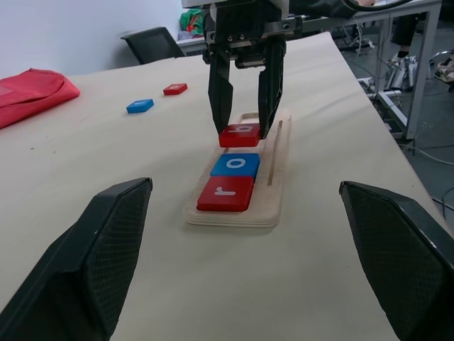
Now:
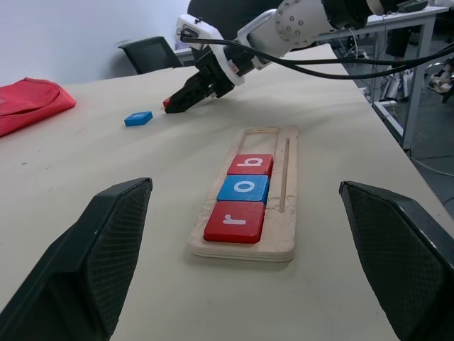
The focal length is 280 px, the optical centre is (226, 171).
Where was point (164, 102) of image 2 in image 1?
[165, 90]
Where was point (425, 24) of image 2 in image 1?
[430, 11]
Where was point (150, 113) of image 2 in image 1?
[151, 100]
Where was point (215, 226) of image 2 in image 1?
[207, 197]
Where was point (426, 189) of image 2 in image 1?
[405, 164]
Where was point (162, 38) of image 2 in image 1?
[165, 28]
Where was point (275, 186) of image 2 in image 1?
[265, 163]
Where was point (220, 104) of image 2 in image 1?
hidden
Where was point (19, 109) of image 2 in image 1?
[25, 98]
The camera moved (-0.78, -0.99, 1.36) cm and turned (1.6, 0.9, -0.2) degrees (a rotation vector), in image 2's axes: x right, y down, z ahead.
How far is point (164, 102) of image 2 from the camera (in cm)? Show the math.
Same point in image 1: (165, 90)
Lens distortion: small
Without the rotation = (165, 90) rotated by (-1.6, -0.9, 0.2) degrees = (161, 98)
Shift in y = 98 - 102 = -4 px, too small to triangulate
Estimated depth ≈ 38.7 cm
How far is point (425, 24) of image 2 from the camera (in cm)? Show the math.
Same point in image 1: (430, 11)
Lens distortion: too large to triangulate
Estimated depth ≈ 121.7 cm
